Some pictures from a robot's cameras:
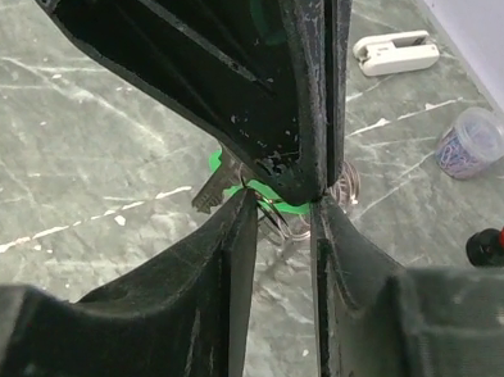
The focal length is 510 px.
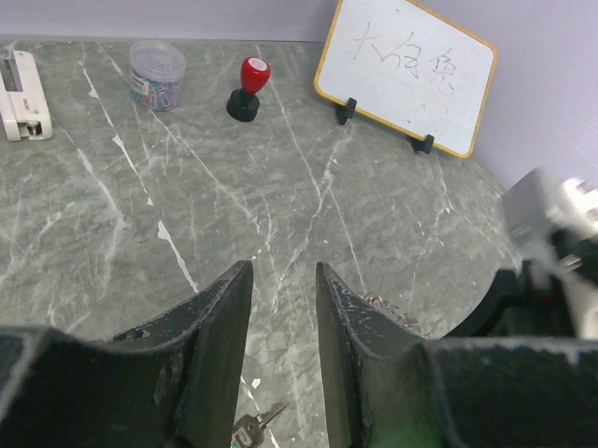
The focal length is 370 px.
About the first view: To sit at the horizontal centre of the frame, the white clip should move left.
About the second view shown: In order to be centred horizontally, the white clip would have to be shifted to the right.
